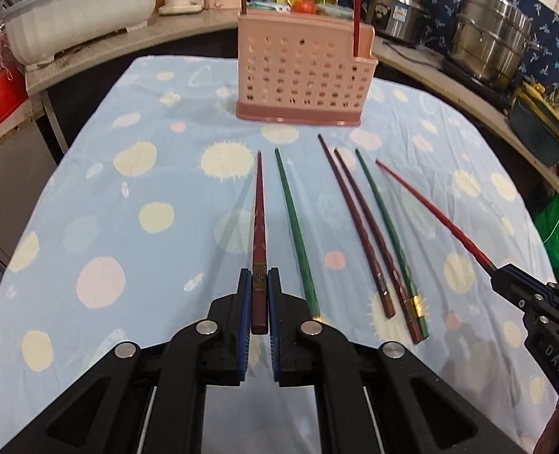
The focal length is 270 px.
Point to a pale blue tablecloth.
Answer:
[94, 228]

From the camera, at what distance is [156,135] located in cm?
29.5

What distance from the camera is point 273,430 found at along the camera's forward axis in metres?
0.141

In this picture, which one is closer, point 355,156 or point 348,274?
point 348,274

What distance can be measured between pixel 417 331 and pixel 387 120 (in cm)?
33.6

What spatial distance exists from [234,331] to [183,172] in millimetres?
225

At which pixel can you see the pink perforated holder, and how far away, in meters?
[304,70], 0.292 meters

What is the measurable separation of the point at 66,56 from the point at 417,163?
28.36 inches

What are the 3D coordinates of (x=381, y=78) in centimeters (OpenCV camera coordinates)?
(33.2, -45.6, 70.2)

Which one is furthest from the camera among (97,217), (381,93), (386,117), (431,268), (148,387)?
(381,93)

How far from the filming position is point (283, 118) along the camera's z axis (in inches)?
13.69

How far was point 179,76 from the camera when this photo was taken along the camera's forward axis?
1.300 feet

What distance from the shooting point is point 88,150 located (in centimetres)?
26.4

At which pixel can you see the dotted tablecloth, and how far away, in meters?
[107, 202], 0.226 meters

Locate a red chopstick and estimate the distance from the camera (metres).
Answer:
(356, 3), 0.210 metres

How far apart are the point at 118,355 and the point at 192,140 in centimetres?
28.5

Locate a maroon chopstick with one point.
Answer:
(259, 220)

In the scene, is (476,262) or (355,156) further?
(355,156)

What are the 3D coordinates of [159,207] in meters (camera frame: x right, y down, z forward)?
(-0.115, -0.018, 0.237)

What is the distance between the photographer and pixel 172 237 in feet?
0.724

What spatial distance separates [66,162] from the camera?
0.248 meters

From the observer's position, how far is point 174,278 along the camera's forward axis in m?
0.198
